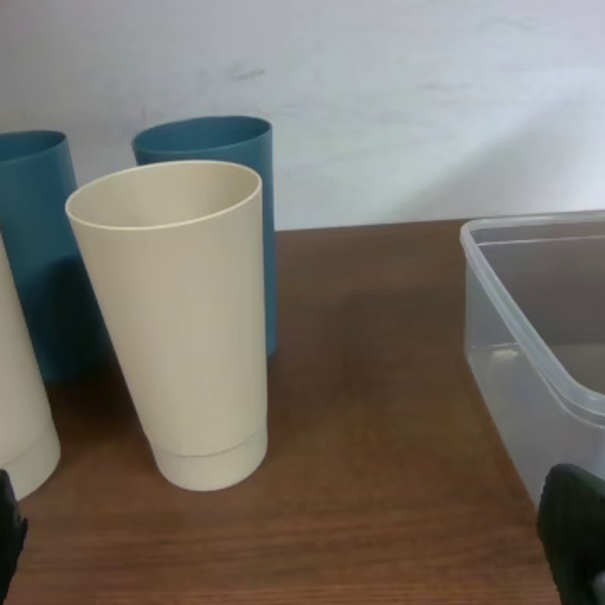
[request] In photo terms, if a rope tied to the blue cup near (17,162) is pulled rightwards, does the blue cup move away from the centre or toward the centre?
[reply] Toward the centre
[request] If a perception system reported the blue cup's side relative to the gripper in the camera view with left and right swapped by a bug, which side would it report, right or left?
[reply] Right
